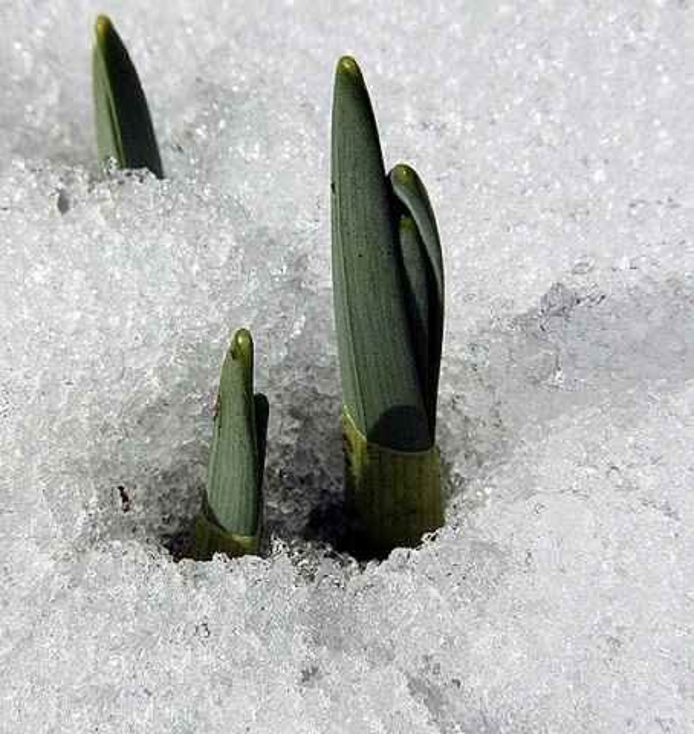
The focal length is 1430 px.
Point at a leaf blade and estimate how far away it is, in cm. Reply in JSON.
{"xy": [369, 277], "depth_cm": 20.4}
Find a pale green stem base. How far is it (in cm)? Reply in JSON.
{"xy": [392, 491], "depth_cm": 22.6}
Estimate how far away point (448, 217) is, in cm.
27.4
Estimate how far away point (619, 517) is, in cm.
21.8
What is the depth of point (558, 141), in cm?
29.1
